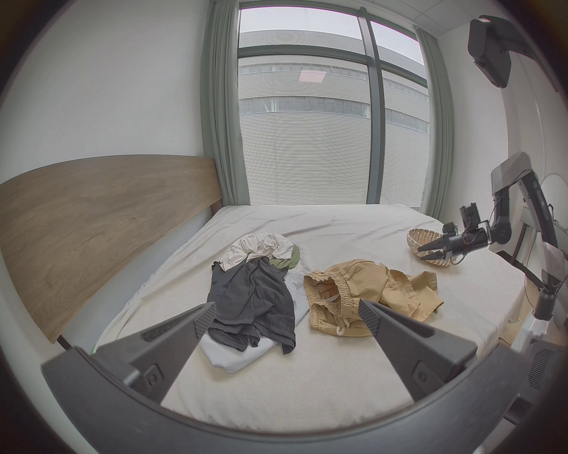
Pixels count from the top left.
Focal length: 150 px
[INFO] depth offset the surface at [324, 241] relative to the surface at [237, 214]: -16.9 inches
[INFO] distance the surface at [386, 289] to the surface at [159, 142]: 47.0 inches
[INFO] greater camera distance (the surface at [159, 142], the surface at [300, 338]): the surface at [159, 142]
